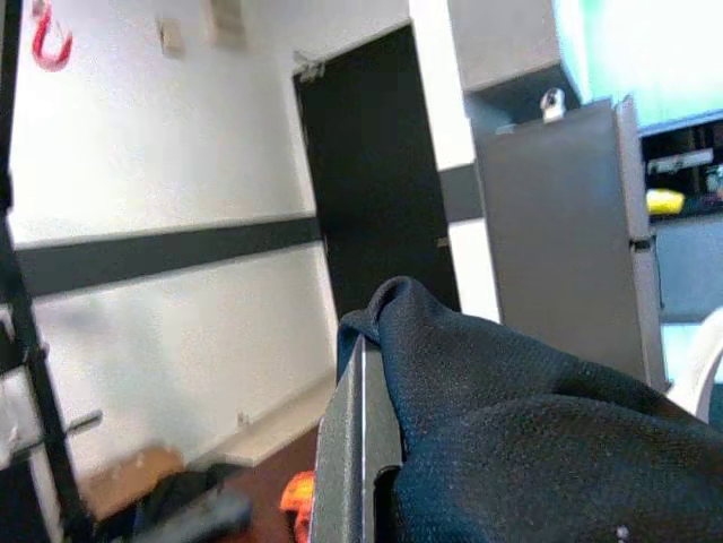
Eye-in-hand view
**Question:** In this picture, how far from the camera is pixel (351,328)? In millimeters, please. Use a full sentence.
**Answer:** From the viewpoint of this photo, pixel (351,328) is 112 mm away.

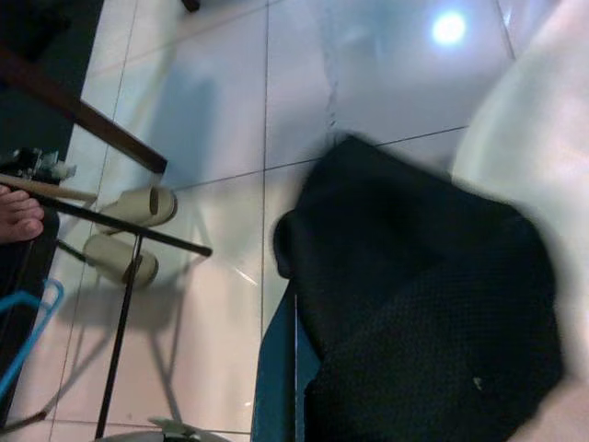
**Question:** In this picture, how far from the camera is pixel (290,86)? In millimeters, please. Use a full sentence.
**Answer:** From the viewpoint of this photo, pixel (290,86) is 988 mm away.

